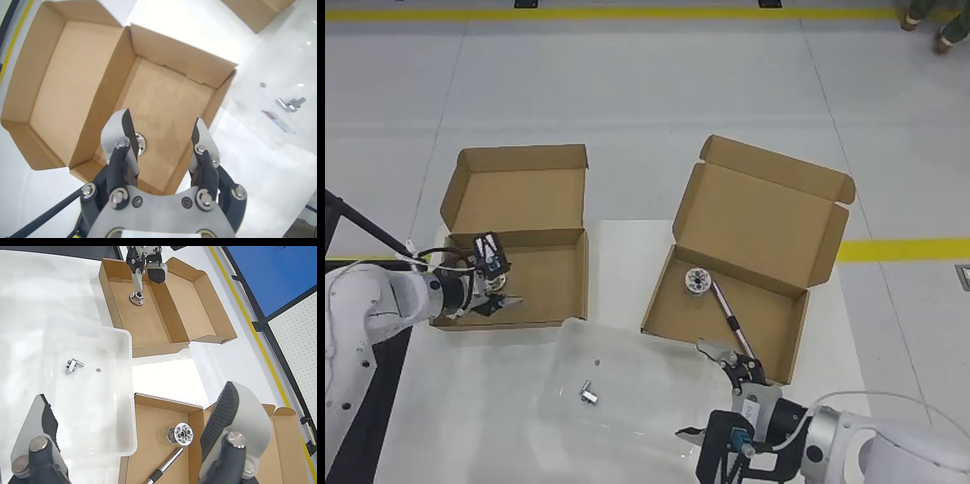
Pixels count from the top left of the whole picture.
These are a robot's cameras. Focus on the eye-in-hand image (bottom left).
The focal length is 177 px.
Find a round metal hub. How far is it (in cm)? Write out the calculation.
Location: (179, 435)
Endpoints: (176, 424), (183, 446)
Apparent size = sqrt((183 - 176)^2 + (446 - 424)^2) = 23 px
Physical size ≈ 5.5 cm
Depth = focal length * physical size / apparent size = 177 * 5.5 / 23 = 42.3 cm
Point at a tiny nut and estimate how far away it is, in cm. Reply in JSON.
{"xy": [98, 370], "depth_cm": 48.2}
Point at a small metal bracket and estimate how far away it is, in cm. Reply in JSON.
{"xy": [73, 365], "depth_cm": 44.5}
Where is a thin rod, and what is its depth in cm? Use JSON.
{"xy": [157, 472], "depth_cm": 43.4}
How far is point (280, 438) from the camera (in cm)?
46.4
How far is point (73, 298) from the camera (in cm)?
53.4
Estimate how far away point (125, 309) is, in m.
0.598
